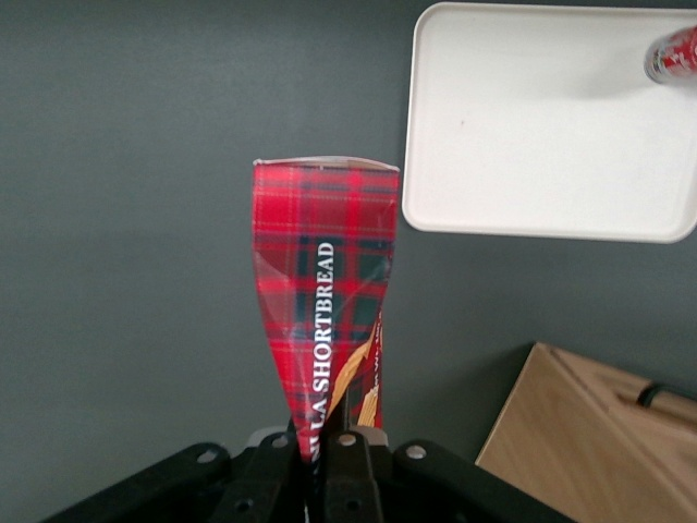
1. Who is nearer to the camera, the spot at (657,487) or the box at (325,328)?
The box at (325,328).
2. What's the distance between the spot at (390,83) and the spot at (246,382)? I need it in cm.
Roughly 46.3 cm.
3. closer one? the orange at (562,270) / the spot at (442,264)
Not in this picture.
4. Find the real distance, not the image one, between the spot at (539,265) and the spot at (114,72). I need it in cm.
Roughly 59.8 cm.
